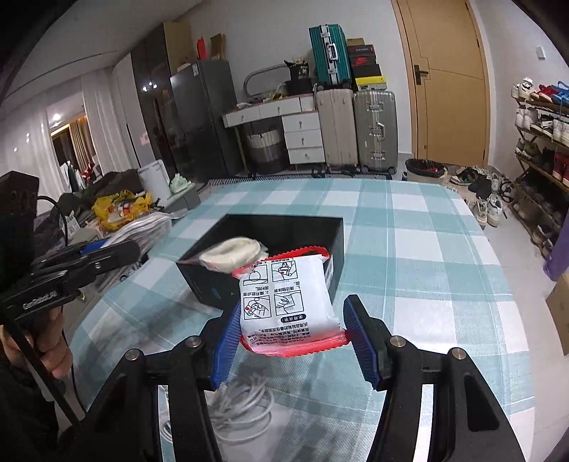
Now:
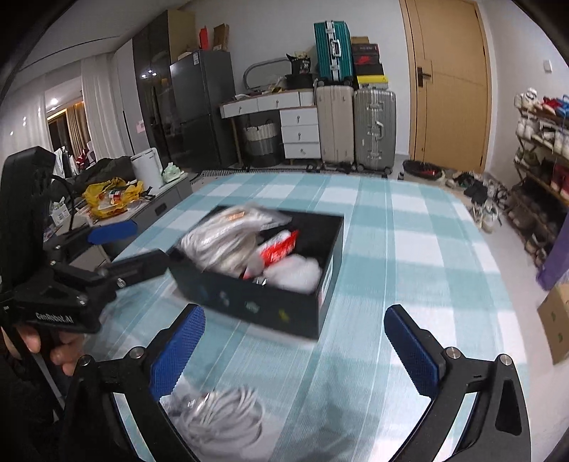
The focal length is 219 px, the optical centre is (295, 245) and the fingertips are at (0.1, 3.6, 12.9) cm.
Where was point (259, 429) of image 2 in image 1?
[269, 416]
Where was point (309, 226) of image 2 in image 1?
[312, 230]
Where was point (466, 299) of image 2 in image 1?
[465, 291]
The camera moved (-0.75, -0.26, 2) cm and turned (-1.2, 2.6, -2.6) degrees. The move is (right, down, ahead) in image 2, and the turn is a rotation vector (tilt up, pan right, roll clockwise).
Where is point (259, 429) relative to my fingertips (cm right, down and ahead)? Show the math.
Same point in image 1: (269, 416)
Lens distortion: too large to triangulate
Depth: about 13.3 cm
Right of the camera: about -3.0 cm
Down from the camera: about 15.4 cm
From the fingertips = (right, down, depth) - fingertips = (-3.0, 15.4, 13.3) - (0.1, 3.6, 12.9) = (-3.1, 11.8, 0.4) cm
Is that point where the fingertips would close? no
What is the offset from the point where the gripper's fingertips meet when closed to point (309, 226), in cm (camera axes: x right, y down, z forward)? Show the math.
Same point in image 1: (312, 230)
Lens distortion: small
Without the rotation = (312, 230) rotated by (1.2, -2.6, 2.6) degrees = (303, 226)
Parallax in x = 303 - 309 = -6 px, too small to triangulate
Depth: about 26.3 cm
Right of the camera = (x - centre x) * depth / focal length = (309 - 295) * 26.3 / 219 = 1.7 cm
Down from the camera = (y - centre y) * depth / focal length = (226 - 245) * 26.3 / 219 = -2.3 cm
From the fingertips = (right, down, depth) - fingertips = (1.7, -2.3, 26.3) - (0.1, 3.6, 12.9) = (1.6, -5.9, 13.4) cm
Is that point where the fingertips would close? no
